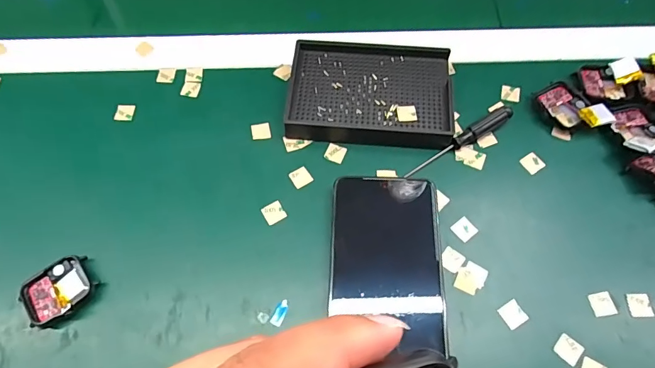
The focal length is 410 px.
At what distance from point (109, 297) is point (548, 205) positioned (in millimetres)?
337

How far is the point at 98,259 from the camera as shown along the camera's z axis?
0.306 m

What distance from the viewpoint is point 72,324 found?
28.4 centimetres

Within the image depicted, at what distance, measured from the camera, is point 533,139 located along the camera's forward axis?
0.343m

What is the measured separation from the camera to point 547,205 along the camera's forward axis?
0.322 m

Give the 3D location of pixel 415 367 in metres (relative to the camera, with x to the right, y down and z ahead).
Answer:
(0.024, 0.049, 0.111)

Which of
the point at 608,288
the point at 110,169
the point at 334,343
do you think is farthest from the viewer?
the point at 110,169

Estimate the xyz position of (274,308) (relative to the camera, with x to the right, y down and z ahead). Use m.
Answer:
(-0.037, 0.087, 0.288)

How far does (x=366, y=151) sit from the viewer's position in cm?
34.1

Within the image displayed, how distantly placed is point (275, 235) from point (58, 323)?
16.0cm

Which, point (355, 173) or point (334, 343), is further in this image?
point (355, 173)

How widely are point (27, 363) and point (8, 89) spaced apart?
0.250m

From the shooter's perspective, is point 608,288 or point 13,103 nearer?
point 608,288

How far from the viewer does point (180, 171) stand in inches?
13.25

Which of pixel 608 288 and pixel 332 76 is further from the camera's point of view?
pixel 332 76

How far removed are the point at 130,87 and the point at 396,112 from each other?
0.792 feet

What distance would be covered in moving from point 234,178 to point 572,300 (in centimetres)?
26.6

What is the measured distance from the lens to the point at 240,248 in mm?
307

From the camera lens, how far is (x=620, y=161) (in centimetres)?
32.9

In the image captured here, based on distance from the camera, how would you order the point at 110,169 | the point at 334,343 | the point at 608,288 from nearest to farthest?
the point at 334,343, the point at 608,288, the point at 110,169

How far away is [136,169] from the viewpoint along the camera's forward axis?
0.341m

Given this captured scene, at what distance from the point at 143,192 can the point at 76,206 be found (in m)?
0.056

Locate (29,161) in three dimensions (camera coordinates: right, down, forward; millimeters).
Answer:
(-254, -19, 349)
